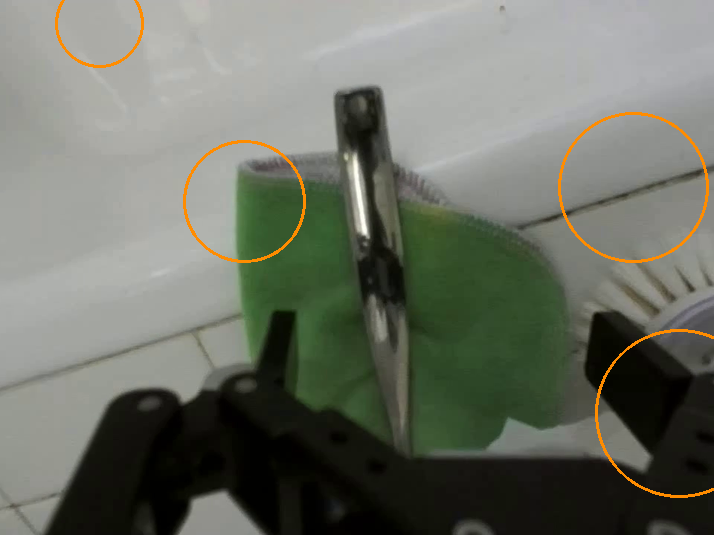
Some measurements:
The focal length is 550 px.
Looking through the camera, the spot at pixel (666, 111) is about 0.167 m away.
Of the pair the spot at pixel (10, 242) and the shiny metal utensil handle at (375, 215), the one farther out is the spot at pixel (10, 242).
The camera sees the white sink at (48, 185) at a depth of 0.188 m.
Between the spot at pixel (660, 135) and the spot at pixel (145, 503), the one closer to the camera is the spot at pixel (145, 503).
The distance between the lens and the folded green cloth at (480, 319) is 0.184 m.
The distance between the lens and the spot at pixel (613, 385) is 0.148 m.
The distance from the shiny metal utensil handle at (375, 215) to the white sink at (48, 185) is 0.117 m.
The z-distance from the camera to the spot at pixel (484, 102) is 0.173 m.
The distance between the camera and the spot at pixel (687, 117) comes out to 0.168 m.
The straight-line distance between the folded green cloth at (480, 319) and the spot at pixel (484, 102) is 0.070 m.
